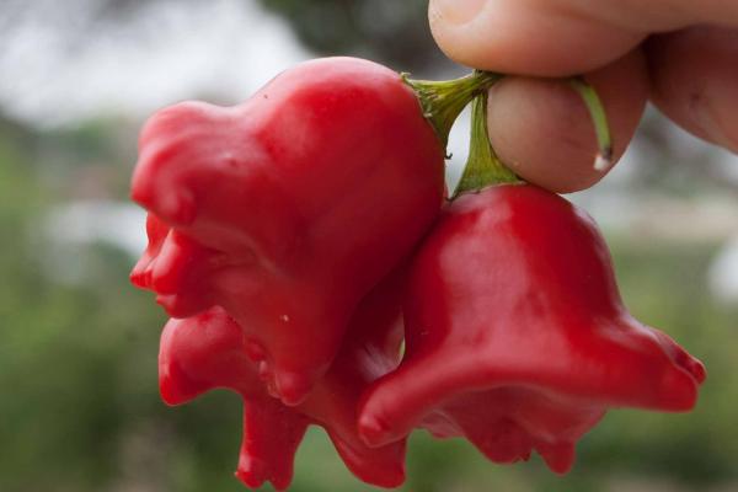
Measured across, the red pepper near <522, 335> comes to 4.0 cm.
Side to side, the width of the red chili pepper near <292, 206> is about 4.2 cm.
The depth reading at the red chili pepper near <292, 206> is 21.0 cm.
